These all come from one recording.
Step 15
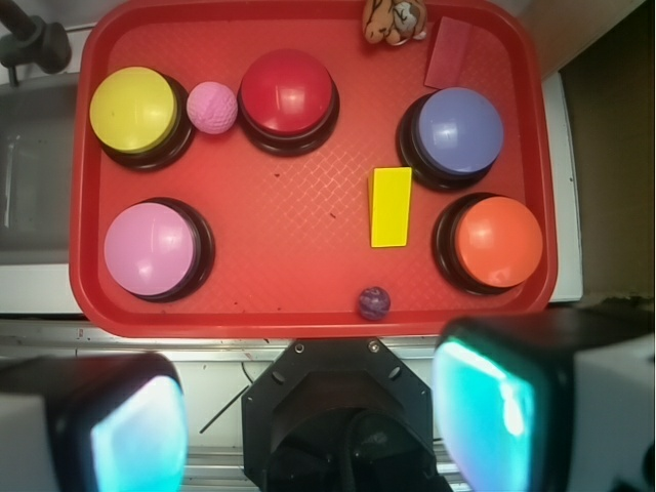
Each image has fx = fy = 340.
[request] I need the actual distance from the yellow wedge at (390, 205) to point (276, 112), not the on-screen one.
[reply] About 11.6 cm
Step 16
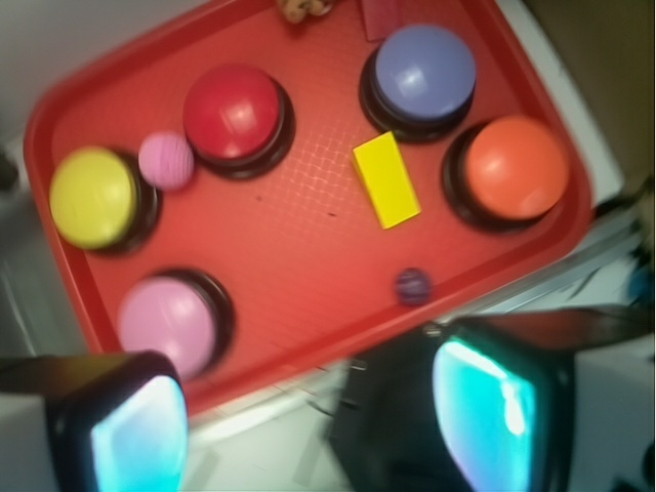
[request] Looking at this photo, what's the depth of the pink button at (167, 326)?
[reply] About 23.4 cm
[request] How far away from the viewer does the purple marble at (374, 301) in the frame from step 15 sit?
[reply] About 27.0 cm
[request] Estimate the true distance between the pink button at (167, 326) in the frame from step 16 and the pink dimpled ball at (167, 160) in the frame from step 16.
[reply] About 11.9 cm
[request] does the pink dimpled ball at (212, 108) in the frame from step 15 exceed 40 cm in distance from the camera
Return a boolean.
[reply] False
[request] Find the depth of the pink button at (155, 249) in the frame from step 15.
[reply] About 25.0 cm
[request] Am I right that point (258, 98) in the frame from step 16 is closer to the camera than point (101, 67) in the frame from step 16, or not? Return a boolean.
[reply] True
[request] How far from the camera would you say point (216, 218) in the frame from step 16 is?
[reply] About 27.0 cm
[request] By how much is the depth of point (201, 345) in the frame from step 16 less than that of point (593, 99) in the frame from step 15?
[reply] 4.2 cm
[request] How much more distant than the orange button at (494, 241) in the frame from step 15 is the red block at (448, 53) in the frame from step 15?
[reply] About 4.0 cm
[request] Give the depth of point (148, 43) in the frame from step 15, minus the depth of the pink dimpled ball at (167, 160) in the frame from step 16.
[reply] 5.3 cm
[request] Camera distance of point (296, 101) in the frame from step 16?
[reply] About 27.1 cm
